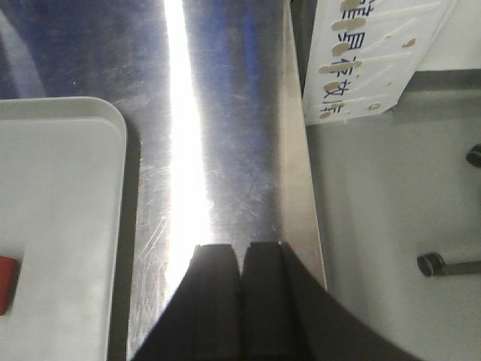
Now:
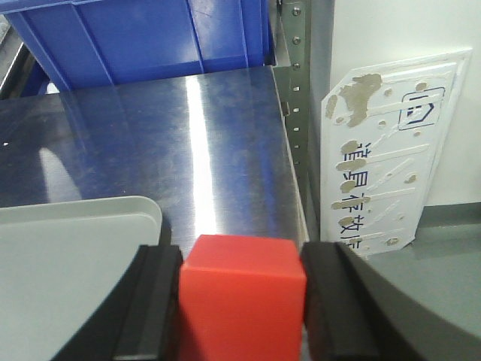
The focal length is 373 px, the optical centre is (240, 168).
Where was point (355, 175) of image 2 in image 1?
[350, 36]
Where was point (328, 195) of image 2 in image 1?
[317, 59]
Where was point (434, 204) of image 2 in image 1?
[426, 69]
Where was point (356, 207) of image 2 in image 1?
[345, 72]
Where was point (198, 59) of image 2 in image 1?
out of view
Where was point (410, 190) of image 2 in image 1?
[406, 55]
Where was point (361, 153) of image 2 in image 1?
[362, 10]
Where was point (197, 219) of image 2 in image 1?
[172, 129]
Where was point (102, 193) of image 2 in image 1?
[45, 84]
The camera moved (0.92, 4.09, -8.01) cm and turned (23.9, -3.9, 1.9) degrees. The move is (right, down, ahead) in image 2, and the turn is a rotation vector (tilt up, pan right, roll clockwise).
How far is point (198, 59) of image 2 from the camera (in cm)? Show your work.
Same point in image 1: out of view, so can't triangulate
Estimated depth: about 53.3 cm
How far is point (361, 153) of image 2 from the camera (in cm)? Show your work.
Same point in image 1: (362, 10)
Lens distortion: small
With the camera's turn undone = (362, 10) rotated by (-23.9, 3.9, -1.9) degrees = (377, 169)
Parallax in x = 377 - 361 = 16 px
Pixels from centre = 377 - 240 = 137 px
Depth = (focal length * move right - pixels from centre * move ahead) / parallax = (373 * 0.92 - 137 * (-8.01)) / 16 = (343.16 - (-1097.37)) / 16 = 1440.53 / 16 = 90.0 cm
